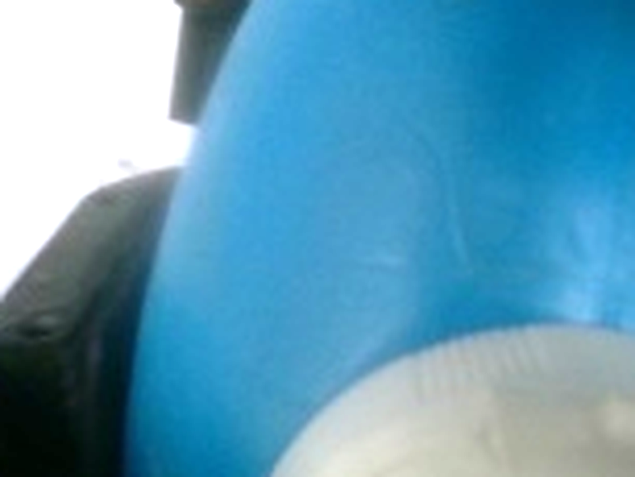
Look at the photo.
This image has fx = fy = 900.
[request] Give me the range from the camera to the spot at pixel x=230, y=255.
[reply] Around 75 mm.
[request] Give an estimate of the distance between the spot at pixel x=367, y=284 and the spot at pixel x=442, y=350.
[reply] Around 8 mm.
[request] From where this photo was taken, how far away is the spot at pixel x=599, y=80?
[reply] Around 68 mm.
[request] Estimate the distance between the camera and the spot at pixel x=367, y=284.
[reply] Around 70 mm.
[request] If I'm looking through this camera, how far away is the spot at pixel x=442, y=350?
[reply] Around 65 mm.
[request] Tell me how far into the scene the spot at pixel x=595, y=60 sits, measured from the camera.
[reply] Around 68 mm.
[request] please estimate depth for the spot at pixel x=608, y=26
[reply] Around 69 mm.
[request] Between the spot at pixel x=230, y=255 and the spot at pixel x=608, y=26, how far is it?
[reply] Around 35 mm.
